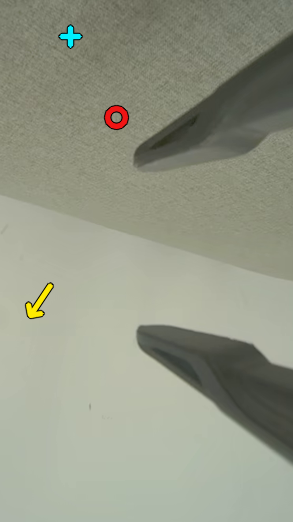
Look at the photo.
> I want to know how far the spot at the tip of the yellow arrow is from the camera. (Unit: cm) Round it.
59 centimetres.
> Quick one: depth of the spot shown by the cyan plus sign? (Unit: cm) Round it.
About 16 centimetres from the camera.
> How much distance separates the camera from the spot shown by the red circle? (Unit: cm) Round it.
21 centimetres or so.
